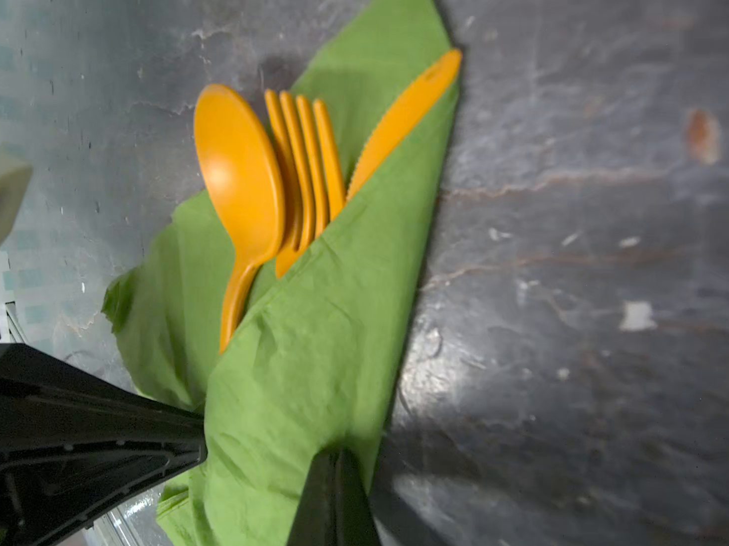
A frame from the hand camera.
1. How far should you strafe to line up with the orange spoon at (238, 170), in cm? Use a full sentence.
Measured left/right from the fingertips, the orange spoon at (238, 170) sits 2.5 centimetres left.
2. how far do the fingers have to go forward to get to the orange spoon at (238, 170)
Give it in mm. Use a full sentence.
The forward offset of the orange spoon at (238, 170) from the gripper's fingertips along the gripper's axis is 36 millimetres.
